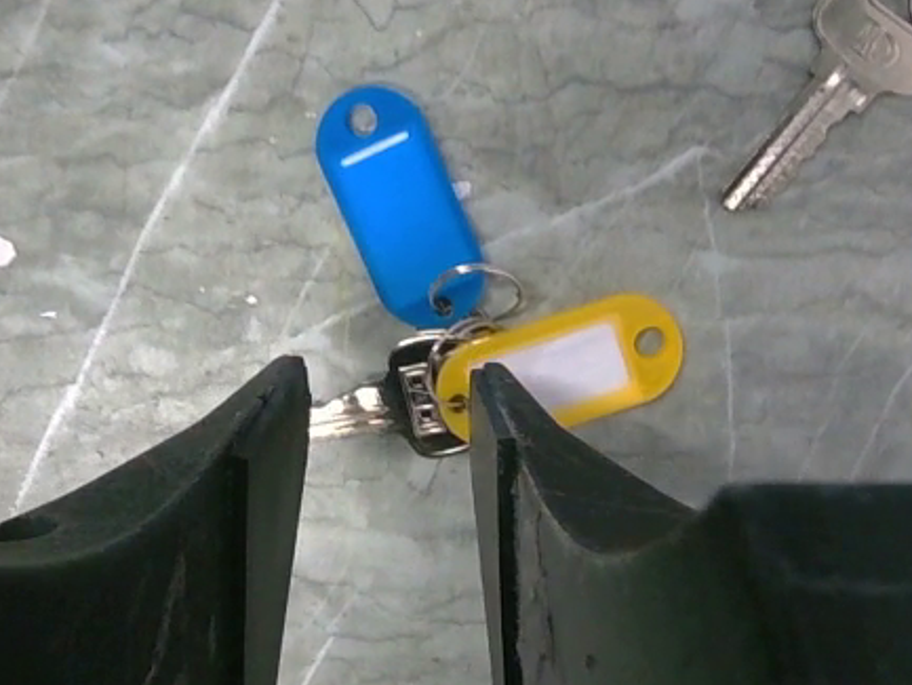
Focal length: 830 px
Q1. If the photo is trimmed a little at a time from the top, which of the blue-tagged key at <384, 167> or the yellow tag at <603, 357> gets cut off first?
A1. the blue-tagged key

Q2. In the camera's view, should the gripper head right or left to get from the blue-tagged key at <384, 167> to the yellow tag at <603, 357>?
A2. right

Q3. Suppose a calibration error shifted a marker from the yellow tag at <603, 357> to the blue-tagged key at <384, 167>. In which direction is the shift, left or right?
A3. left

